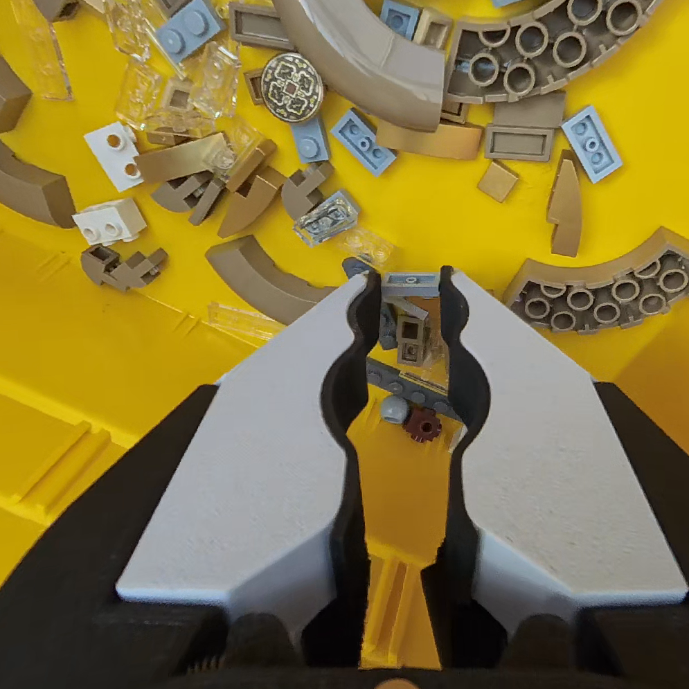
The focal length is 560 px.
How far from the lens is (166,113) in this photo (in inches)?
5.88

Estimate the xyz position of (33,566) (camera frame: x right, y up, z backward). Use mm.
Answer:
(-36, -26, -74)

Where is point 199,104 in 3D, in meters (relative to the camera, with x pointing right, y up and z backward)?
(-0.035, 0.060, -0.143)

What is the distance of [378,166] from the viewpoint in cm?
14.1

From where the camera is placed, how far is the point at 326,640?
13.5 centimetres

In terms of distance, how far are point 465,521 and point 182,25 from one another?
0.413ft

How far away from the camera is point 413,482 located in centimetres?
17.7

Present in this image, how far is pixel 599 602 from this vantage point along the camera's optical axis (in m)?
0.061

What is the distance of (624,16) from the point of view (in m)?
0.105

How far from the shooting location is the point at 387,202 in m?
0.150

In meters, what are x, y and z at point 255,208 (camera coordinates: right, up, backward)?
(-0.023, 0.038, -0.154)

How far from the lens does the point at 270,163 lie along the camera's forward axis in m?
0.154

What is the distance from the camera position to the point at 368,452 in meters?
0.180
